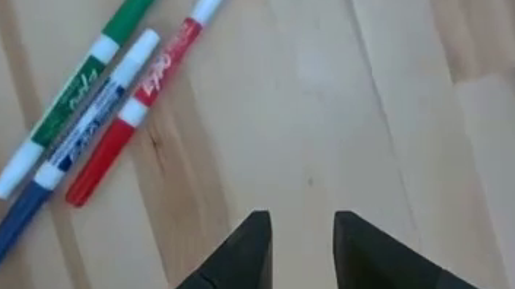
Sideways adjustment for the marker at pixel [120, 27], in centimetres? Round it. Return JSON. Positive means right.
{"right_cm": -8}

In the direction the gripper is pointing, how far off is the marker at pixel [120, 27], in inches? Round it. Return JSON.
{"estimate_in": 5}

